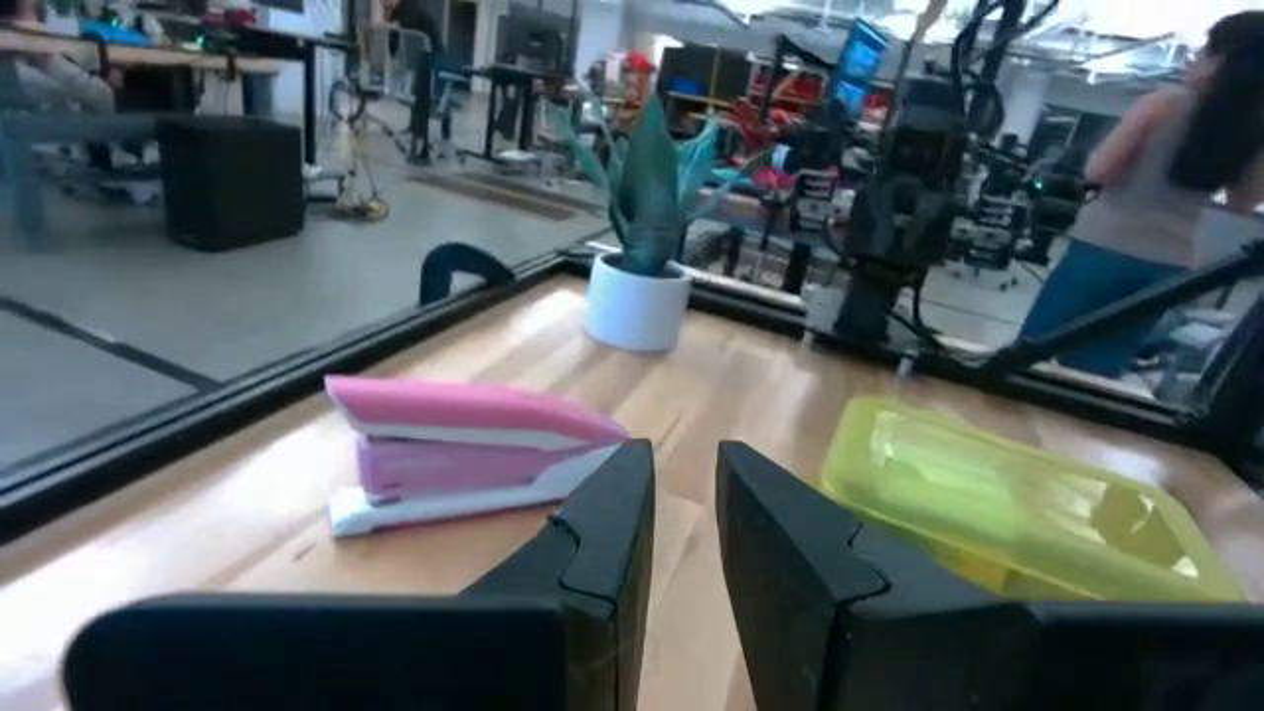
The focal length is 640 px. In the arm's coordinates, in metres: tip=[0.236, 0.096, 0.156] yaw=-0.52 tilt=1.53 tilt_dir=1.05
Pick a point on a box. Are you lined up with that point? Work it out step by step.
Box: pixel (1008, 492)
Spot straight below the gripper: below the picture
Gap right in the picture ≈ 0.240 m
Gap up in the picture ≈ 0.237 m
Picture right, in the arm's axes = (cos(yaw), sin(yaw)) = (cos(-0.52), sin(-0.52)) = (0.868, -0.497)
Picture up, in the arm's axes = (-sin(yaw), cos(yaw)) = (0.497, 0.868)
Move = gap right · picture right + gap up · picture up = 0.240 · (0.868, -0.497) + 0.237 · (0.497, 0.868) = (0.326, 0.086) m
Goal = tip + move = (0.236, 0.096) + (0.326, 0.086) = (0.562, 0.182) m
Distance to move = √(0.326² + 0.086²) = 0.337 m
Lined up (within 0.02 m)? 0.337 ≥ 0.02, so no
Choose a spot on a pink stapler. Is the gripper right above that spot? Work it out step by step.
Pink stapler: pixel (465, 453)
Spot straight below the gripper: below the picture
Gap right in the picture ≈ -0.080 m
Gap up in the picture ≈ 0.196 m
Picture right, in the arm's axes = (cos(yaw), sin(yaw)) = (cos(-0.52), sin(-0.52)) = (0.868, -0.497)
Picture up, in the arm's axes = (-sin(yaw), cos(yaw)) = (0.497, 0.868)
Move = gap right · picture right + gap up · picture up = -0.080 · (0.868, -0.497) + 0.196 · (0.497, 0.868) = (0.028, 0.210) m
Goal = tip + move = (0.236, 0.096) + (0.028, 0.210) = (0.264, 0.306) m
Distance to move = √(0.028² + 0.210²) = 0.212 m
Lined up (within 0.02 m)? 0.212 ≥ 0.02, so no
